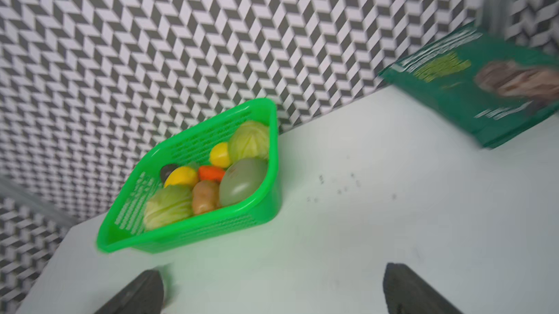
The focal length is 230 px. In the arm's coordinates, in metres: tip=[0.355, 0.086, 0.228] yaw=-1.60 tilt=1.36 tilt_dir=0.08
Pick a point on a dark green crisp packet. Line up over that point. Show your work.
Dark green crisp packet: pixel (482, 89)
Where the gripper would land: below the image
Gap right in the image ≈ 0.258 m
Gap up in the image ≈ 0.257 m
Image right, in the arm's axes = (cos(yaw), sin(yaw)) = (cos(-1.60), sin(-1.60)) = (-0.029, -1.000)
Image up, in the arm's axes = (-sin(yaw), cos(yaw)) = (1.000, -0.029)
Move = gap right * image right + gap up * image up = 0.258 * (-0.029, -1.000) + 0.257 * (1.000, -0.029) = (0.250, -0.265) m
Target = tip + move = (0.355, 0.086) + (0.250, -0.265) = (0.605, -0.179) m
Length of the move = sqrt(0.250^2 + (-0.265)^2) = 0.364 m
Lined up before moving (within 0.02 m)? 0.364 >= 0.02, so no
